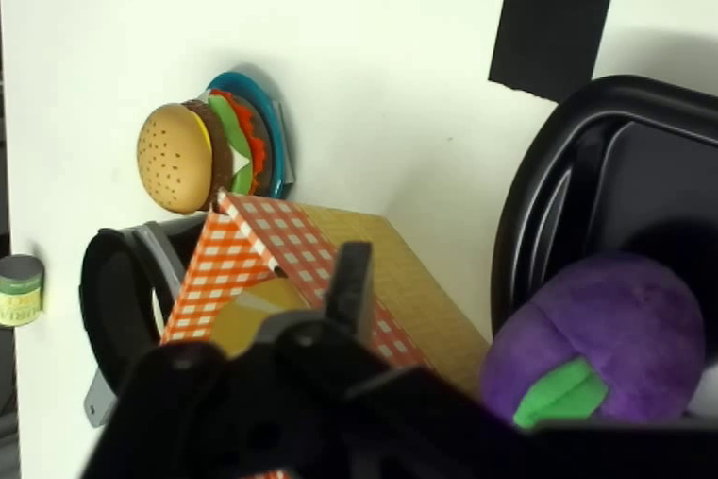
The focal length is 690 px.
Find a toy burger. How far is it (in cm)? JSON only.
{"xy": [212, 138], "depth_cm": 38.7}
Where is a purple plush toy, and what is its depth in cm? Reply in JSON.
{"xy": [597, 350], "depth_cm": 22.2}
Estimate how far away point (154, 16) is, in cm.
49.6
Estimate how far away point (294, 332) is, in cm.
11.6
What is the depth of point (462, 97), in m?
0.32
